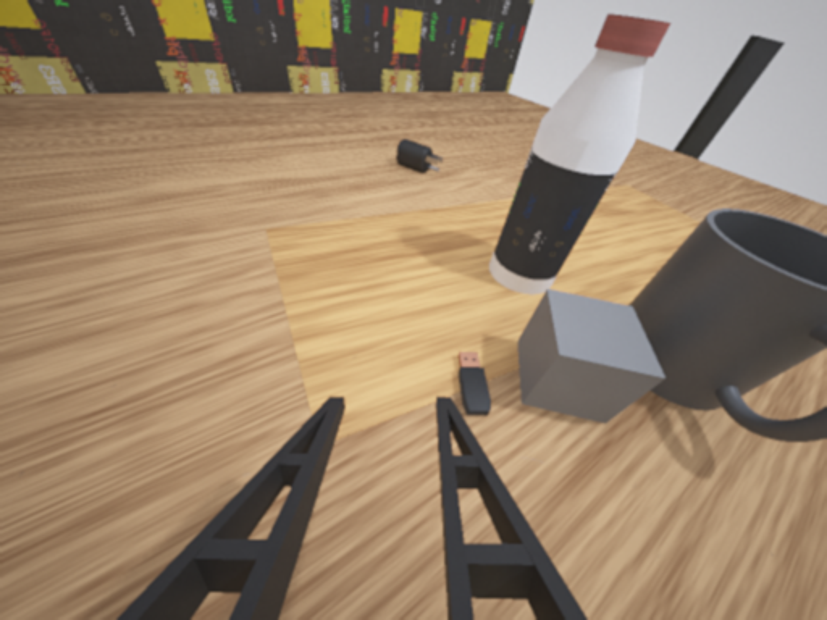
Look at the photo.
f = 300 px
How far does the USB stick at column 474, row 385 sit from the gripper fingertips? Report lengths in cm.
approximately 9.4 centimeters
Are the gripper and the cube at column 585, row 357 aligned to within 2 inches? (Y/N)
N
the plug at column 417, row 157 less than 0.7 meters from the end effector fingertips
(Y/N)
Y
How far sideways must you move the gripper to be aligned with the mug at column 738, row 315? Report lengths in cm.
right: 16.3 centimeters
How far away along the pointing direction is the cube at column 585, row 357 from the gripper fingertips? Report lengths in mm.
approximately 53 millimeters
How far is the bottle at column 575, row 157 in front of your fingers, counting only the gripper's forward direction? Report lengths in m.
approximately 0.124 meters
